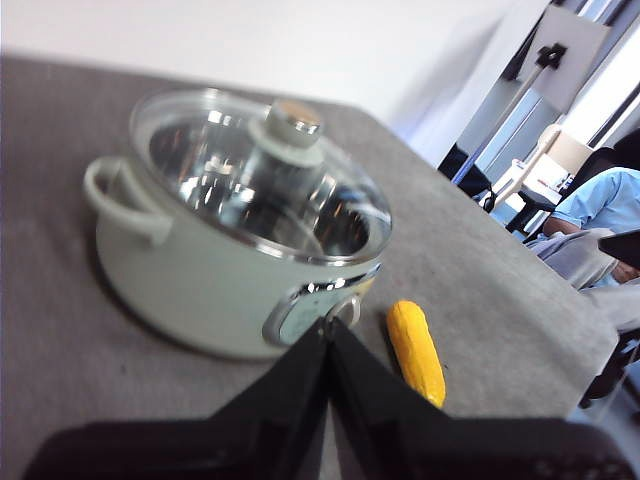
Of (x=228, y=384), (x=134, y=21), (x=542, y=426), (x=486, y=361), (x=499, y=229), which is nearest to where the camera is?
(x=542, y=426)

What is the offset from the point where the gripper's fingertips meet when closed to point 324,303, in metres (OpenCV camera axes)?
(-0.003, 0.018, 0.222)

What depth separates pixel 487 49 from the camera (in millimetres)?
1298

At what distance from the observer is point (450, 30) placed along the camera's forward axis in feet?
3.77

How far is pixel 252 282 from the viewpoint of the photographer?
31.4 cm

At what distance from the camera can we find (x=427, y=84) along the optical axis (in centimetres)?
125.5

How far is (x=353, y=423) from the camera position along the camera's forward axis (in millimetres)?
85

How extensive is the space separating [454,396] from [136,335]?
33.9cm

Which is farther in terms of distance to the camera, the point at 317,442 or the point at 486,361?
the point at 486,361

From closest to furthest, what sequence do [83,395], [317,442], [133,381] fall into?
[317,442], [83,395], [133,381]

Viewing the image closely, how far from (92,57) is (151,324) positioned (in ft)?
1.73

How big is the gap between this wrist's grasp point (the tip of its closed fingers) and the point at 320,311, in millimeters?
227

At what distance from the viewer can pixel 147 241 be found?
0.32 metres

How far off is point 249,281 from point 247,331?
5.1 centimetres

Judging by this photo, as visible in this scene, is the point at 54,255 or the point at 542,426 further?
the point at 54,255

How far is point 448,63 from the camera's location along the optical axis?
1.24 metres

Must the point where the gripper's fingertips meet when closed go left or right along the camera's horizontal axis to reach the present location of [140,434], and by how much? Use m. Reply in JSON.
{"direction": "left", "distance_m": 0.024}

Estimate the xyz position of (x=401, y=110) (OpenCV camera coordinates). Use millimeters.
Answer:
(207, -364, 1272)

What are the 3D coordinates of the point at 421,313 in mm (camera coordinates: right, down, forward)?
(110, 85, 532)

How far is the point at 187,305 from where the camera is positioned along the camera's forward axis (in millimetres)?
331

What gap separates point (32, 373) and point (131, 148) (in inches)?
6.63

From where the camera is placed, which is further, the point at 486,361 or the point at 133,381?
the point at 486,361

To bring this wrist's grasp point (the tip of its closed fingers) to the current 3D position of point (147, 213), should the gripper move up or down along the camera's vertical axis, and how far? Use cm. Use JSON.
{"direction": "up", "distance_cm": 4.8}

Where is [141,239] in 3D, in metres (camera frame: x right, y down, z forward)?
(-0.132, -0.001, 0.323)

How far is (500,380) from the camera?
0.57 metres

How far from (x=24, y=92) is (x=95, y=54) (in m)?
0.18

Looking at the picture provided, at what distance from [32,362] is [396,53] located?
1.02 meters
